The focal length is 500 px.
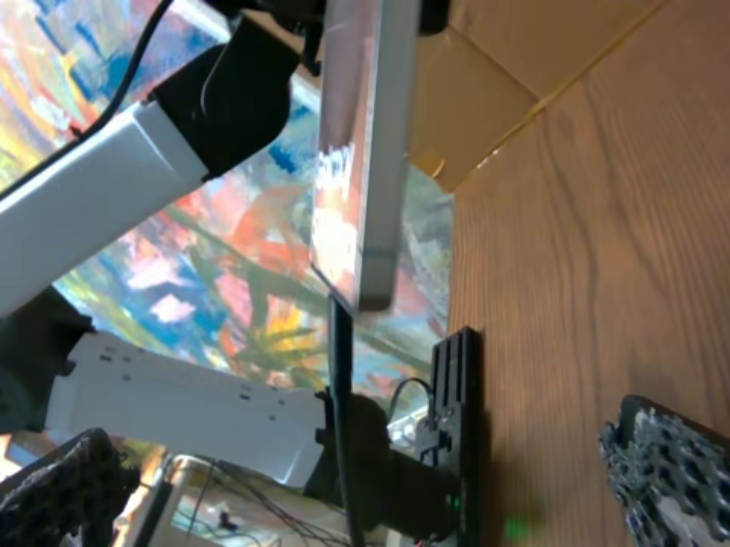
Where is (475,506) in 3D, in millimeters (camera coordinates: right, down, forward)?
(95, 202, 430)

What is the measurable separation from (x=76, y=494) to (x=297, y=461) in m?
0.305

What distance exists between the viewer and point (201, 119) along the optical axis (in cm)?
26.3

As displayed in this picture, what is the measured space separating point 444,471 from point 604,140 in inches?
15.98

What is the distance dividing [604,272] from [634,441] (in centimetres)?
42.3

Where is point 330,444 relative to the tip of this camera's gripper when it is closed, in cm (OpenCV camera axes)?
(-2.3, 9.7, 28.3)

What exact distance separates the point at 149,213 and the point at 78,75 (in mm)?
737

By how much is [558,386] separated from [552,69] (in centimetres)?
47.5

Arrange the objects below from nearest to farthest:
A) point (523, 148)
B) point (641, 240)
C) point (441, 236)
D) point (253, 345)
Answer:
1. point (641, 240)
2. point (523, 148)
3. point (441, 236)
4. point (253, 345)

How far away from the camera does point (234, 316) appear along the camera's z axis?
1269 mm

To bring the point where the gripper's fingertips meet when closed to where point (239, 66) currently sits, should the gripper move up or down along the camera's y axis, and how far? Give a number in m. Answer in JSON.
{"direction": "up", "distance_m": 0.143}

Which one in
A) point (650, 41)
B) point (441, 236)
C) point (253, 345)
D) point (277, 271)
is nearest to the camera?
point (650, 41)

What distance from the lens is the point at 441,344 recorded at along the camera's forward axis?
1.976ft

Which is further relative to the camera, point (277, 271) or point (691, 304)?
point (277, 271)

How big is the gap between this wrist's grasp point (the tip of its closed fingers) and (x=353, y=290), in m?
0.032

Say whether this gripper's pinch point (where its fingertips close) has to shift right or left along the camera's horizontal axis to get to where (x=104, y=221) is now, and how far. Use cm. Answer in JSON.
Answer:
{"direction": "left", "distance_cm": 14.8}

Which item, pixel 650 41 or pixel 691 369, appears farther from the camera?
pixel 650 41

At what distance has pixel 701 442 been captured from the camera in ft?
0.237

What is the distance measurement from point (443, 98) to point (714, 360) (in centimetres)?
54.8

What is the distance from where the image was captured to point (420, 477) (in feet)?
1.377

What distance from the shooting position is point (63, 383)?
0.322 m

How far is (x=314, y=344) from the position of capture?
129.2cm

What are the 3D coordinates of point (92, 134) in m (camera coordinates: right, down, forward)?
(-0.156, -0.080, 0.275)

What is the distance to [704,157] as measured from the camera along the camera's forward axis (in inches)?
17.18

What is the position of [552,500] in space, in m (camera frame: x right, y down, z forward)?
(0.145, 0.176, 0.387)

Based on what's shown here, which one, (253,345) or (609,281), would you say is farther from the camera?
(253,345)

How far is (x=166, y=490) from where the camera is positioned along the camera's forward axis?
53.00 inches
